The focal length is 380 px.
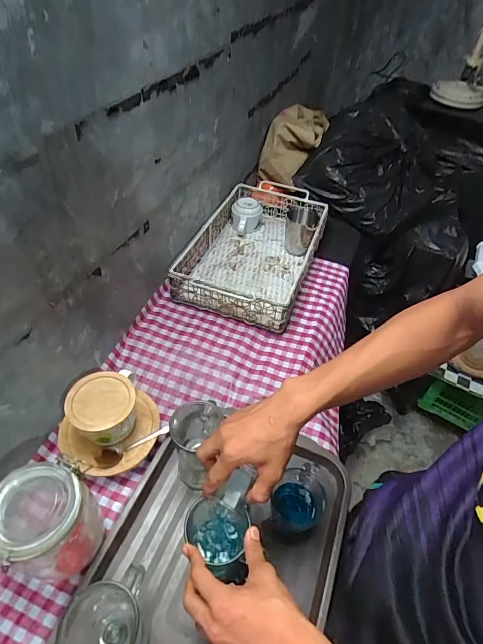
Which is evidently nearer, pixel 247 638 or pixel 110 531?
pixel 247 638

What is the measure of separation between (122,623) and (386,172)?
1.124 meters

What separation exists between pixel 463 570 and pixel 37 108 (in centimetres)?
58.6

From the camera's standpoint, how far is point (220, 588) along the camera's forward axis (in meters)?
0.354

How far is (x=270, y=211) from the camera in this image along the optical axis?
102.0 cm

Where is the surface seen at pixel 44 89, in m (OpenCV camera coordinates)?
(-0.202, -0.239, 0.388)

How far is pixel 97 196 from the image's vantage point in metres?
0.524

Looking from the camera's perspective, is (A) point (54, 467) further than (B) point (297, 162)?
No

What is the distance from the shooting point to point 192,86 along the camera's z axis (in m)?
0.647

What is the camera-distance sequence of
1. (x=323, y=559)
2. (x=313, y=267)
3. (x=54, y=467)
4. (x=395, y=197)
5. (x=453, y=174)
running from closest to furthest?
1. (x=54, y=467)
2. (x=323, y=559)
3. (x=313, y=267)
4. (x=395, y=197)
5. (x=453, y=174)

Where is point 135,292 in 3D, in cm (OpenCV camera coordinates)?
(-19.9, -5.6, 71.0)

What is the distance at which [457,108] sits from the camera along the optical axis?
1.338m

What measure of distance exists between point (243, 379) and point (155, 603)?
34.9 centimetres

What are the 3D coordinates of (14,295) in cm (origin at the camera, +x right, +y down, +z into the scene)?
(-26.8, -3.2, 44.7)

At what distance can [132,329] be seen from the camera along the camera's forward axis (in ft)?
2.415

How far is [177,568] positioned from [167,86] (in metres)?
0.701

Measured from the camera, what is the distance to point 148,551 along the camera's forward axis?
1.726 ft

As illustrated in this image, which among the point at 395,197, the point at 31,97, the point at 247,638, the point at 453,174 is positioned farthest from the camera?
the point at 453,174

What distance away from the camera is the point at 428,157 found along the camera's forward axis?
1200 mm

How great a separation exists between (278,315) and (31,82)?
0.498 metres

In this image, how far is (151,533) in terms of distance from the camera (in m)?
0.540

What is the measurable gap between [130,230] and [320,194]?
0.551m

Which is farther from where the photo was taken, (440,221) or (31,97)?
(440,221)
